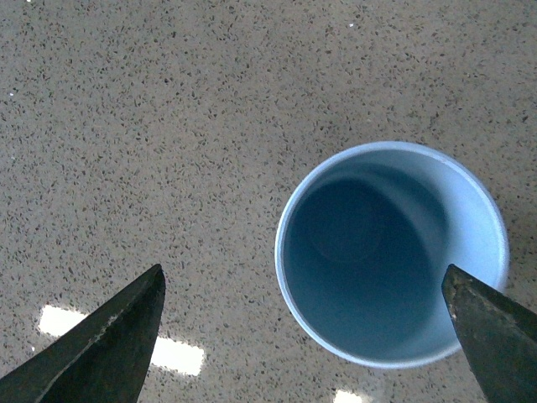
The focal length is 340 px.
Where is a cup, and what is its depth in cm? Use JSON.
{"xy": [373, 227], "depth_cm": 21.3}
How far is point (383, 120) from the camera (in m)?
0.215
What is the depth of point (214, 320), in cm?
22.2
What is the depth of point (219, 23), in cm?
22.2
